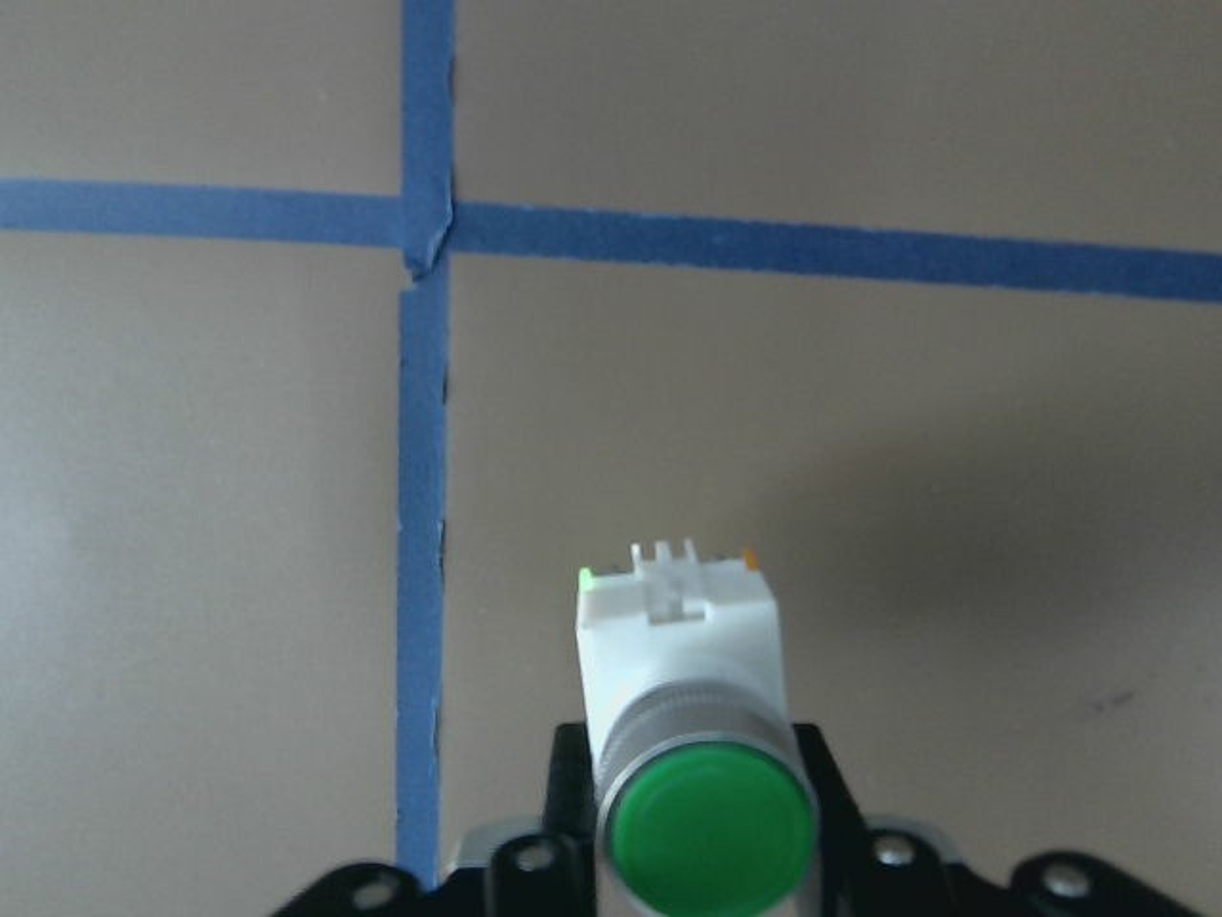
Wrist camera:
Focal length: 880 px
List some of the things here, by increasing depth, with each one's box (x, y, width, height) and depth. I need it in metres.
blue tape: [401, 0, 53, 277], 0.167 m
blue tape: [0, 180, 403, 68], 0.174 m
blue tape: [451, 203, 771, 99], 0.174 m
blue tape: [395, 258, 54, 628], 0.178 m

